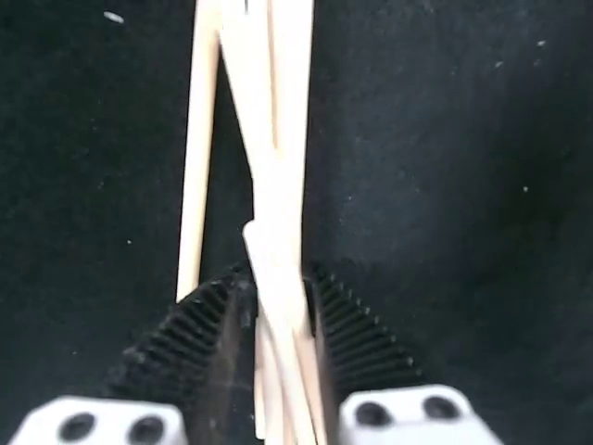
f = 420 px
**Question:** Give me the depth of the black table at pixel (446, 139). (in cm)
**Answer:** 10.9 centimetres

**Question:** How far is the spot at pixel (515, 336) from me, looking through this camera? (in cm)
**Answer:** 13.2 centimetres

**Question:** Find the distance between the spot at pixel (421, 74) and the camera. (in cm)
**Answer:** 10.3 centimetres

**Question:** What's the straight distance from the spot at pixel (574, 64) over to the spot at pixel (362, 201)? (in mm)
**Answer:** 61 millimetres

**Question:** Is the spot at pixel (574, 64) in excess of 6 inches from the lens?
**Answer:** no

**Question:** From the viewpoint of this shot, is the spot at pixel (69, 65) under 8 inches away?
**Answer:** yes

